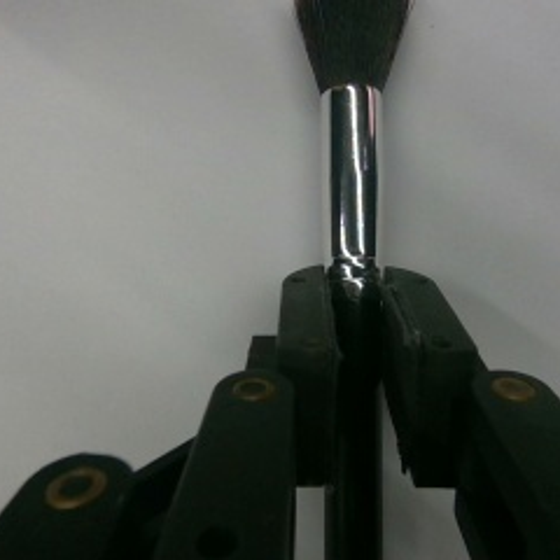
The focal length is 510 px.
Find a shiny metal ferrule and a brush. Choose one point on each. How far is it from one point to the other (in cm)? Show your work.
Shiny metal ferrule: at (348, 101), depth: about 9.0 cm
Brush: at (351, 29), depth: about 8.8 cm
Offset in the image plane: about 1.2 cm
Depth offset = 9.0 - 8.8 = 0.2 cm
Total distance = sqrt(offset in the image plane^2 + depth offset^2) = sqrt(1.2^2 + 0.2^2) = 1.2 cm
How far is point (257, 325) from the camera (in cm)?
11.5
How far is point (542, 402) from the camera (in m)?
0.066
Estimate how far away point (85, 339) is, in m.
0.115
